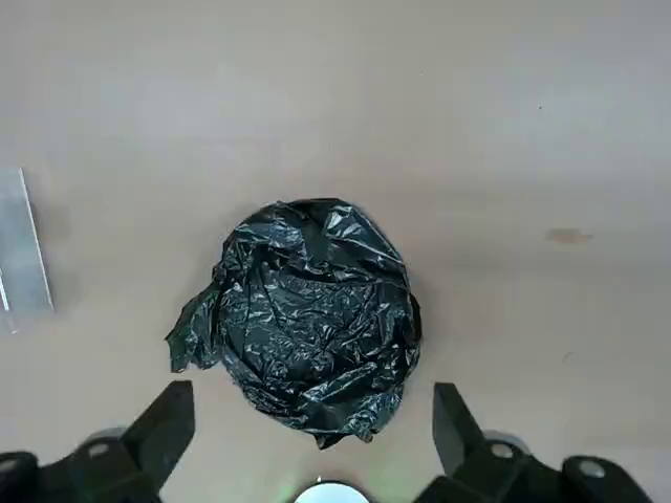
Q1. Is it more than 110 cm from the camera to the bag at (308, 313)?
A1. no

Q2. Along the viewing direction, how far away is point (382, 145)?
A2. approx. 57.9 cm

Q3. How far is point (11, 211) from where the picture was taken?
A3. approx. 60.0 cm

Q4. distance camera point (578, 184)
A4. approx. 59.1 cm

